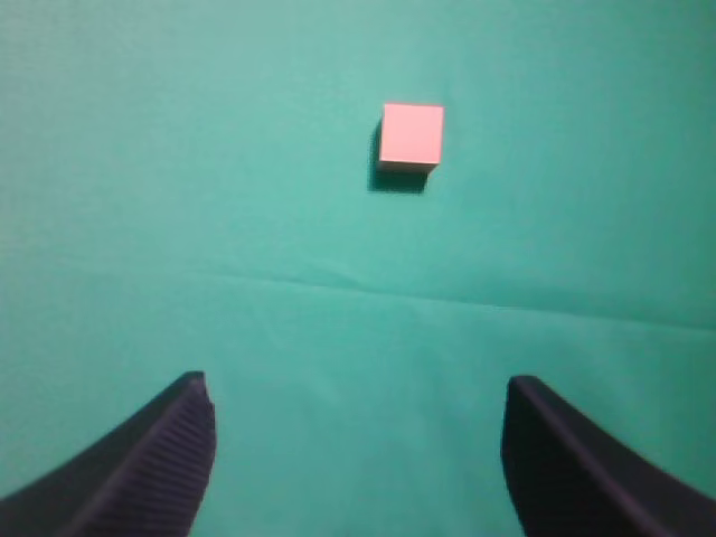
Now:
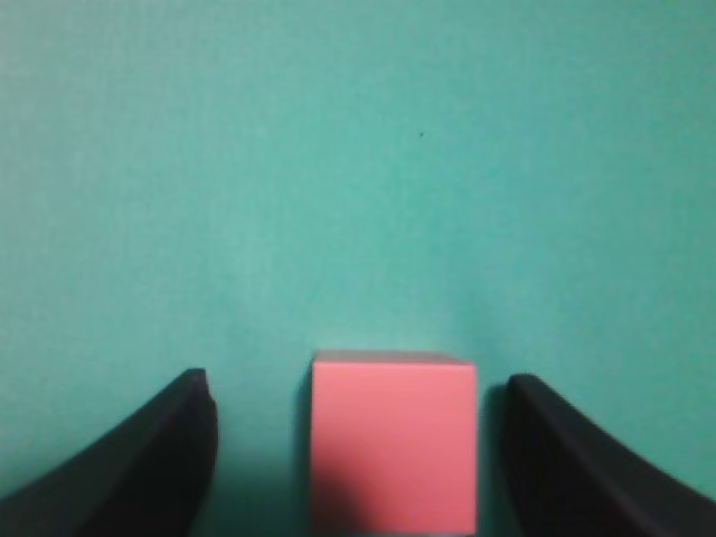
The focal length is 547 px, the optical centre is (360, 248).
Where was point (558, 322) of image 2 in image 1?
[479, 110]
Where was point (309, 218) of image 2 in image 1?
[370, 64]
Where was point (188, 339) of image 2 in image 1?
[320, 114]
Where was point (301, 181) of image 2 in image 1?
[367, 47]
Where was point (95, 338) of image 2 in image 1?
[282, 113]
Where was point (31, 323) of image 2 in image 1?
[256, 107]
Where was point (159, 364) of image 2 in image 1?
[308, 124]
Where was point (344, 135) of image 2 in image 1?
[385, 27]
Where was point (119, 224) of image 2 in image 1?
[290, 66]
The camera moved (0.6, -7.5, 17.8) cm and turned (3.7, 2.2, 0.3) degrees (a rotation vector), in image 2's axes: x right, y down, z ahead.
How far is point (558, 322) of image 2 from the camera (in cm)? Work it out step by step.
Same point in image 1: (479, 110)
Lens distortion: small
Without the rotation = (479, 110) rotated by (-3.7, -2.2, -0.3) degrees = (455, 147)
Disparity in y = 147 - 322 = -175 px
Pixels from centre = 147 - 248 = -101 px
Depth = (focal length × move down - pixels from centre × move ahead) / disparity = (547 × (-7.5) - (-101) × 17.8) / (-175) = (-4102.5 - (-1797.8)) / (-175) = -2304.7 / (-175) = 13.2 cm
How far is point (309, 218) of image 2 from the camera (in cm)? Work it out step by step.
Same point in image 1: (370, 64)
Lens distortion: small
Without the rotation = (370, 64) rotated by (-3.7, -2.2, -0.3) degrees = (348, 103)
Disparity in y = 103 - 218 = -115 px
Pixels from centre = 103 - 248 = -145 px
Depth = (focal length × move down - pixels from centre × move ahead) / disparity = (547 × (-7.5) - (-145) × 17.8) / (-115) = (-4102.5 - (-2581)) / (-115) = -1521.5 / (-115) = 13.2 cm
